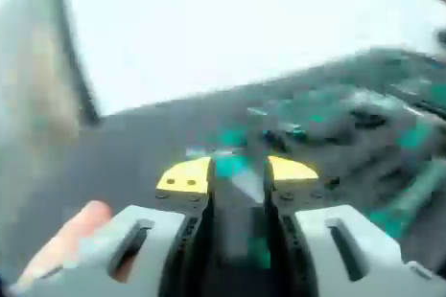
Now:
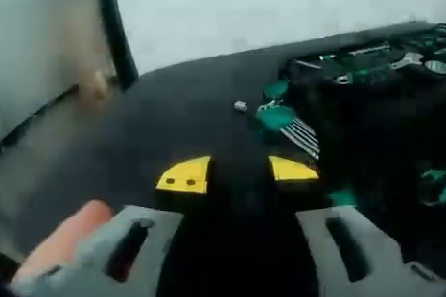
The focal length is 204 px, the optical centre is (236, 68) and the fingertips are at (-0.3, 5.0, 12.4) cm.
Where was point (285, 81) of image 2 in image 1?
[241, 125]
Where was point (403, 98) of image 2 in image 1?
[354, 142]
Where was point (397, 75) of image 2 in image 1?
[346, 118]
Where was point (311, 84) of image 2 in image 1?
[264, 132]
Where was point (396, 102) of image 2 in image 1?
[348, 147]
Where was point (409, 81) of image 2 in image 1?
[357, 124]
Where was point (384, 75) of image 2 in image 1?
[332, 119]
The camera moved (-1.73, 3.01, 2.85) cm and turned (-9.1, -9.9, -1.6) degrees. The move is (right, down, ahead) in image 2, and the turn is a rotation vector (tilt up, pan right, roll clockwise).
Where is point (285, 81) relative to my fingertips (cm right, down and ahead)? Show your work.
Match in image 1: (241, 125)
Lens distortion: too large to triangulate
Depth: about 35.0 cm
Right of the camera: about 8.6 cm
Down from the camera: about 2.3 cm
Offset = (right, down, depth) - fingertips = (8.6, 2.3, 35.0) - (-0.3, 5.0, 12.4) = (8.9, -2.7, 22.6) cm
Between the fingers? no
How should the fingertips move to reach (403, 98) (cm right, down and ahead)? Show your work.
Match in image 1: (354, 142)
Lens distortion: too large to triangulate
Depth: about 17.9 cm
Right of the camera: about 19.8 cm
Down from the camera: about 3.5 cm
Offset = (right, down, depth) - fingertips = (19.8, 3.5, 17.9) - (-0.3, 5.0, 12.4) = (20.1, -1.5, 5.5) cm
Between the fingers? no
